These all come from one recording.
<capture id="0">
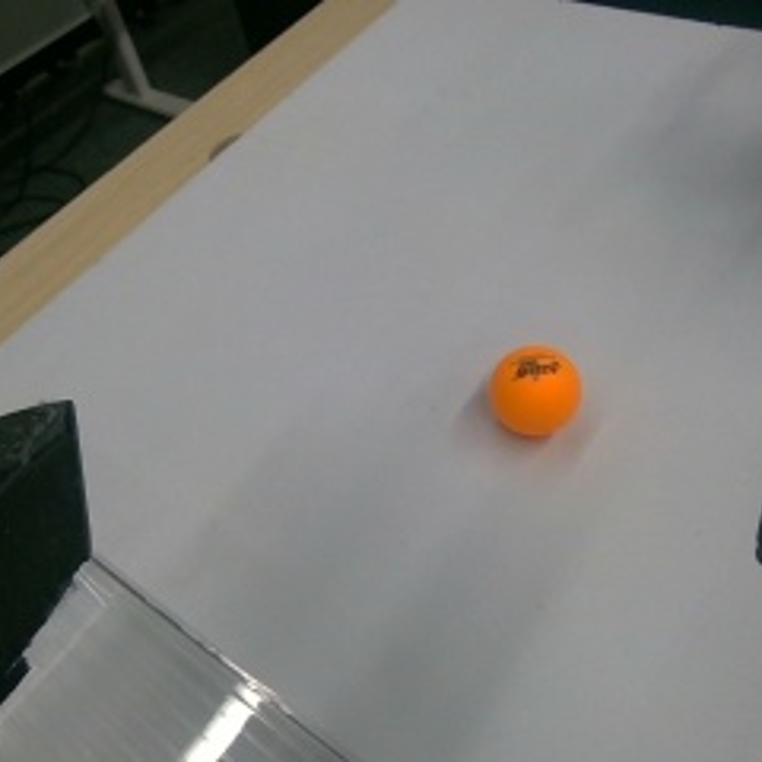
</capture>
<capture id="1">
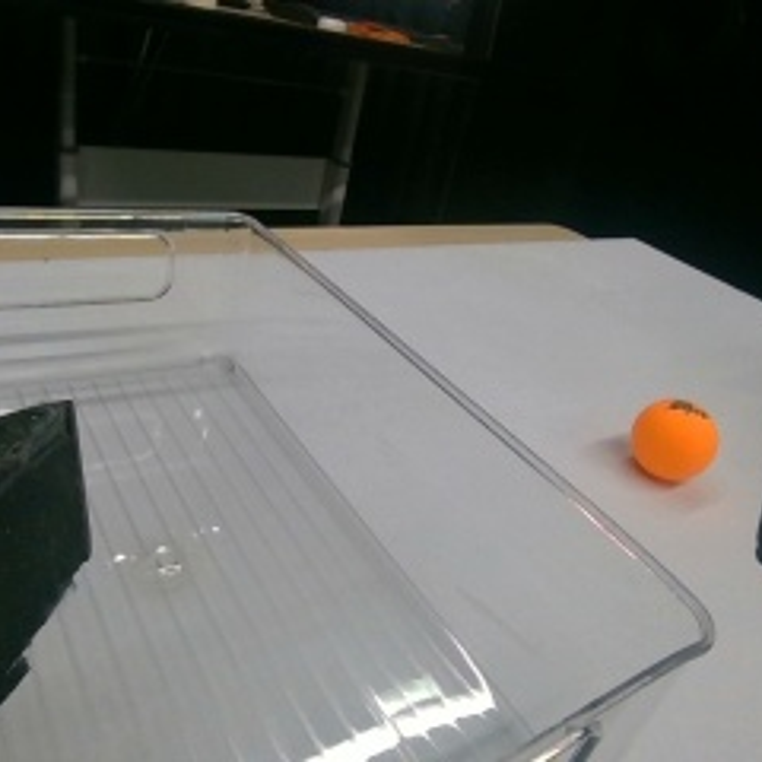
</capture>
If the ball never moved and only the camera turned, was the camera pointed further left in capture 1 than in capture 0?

yes

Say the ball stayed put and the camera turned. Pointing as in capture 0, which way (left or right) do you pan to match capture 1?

left

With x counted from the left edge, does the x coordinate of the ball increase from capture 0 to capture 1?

yes

